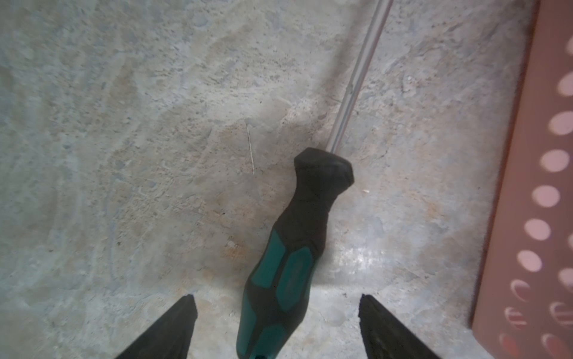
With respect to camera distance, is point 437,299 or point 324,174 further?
point 437,299

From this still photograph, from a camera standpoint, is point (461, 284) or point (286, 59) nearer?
point (286, 59)

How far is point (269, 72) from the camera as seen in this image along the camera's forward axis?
96mm

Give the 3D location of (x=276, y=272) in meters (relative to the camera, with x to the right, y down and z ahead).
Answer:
(-0.004, 0.038, 0.088)

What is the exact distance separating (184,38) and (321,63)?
6.5 centimetres

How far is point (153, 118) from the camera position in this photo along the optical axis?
98mm

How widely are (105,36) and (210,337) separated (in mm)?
158

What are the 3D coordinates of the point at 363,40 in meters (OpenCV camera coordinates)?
(0.036, -0.061, 0.095)

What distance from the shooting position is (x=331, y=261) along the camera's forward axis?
114mm

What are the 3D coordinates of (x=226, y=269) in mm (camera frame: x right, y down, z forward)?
(-34, 48, 113)

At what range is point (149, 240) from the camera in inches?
4.26

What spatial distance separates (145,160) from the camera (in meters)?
0.101

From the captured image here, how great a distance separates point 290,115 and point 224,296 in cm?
10.2

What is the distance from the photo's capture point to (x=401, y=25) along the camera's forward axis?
94 millimetres

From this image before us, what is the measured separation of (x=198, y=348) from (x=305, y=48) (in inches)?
6.64

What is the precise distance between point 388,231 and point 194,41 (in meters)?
0.133

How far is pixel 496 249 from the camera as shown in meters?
0.107

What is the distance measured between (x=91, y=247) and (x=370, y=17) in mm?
180

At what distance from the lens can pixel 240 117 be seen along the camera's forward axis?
0.099m

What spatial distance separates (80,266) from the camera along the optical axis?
109mm
